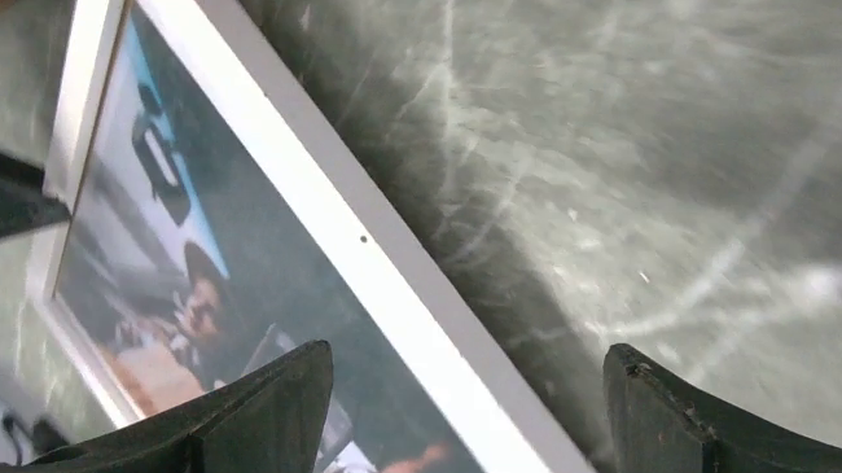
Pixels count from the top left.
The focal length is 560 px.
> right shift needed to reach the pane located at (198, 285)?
no
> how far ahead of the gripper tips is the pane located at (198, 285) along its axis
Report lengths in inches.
4.8 inches
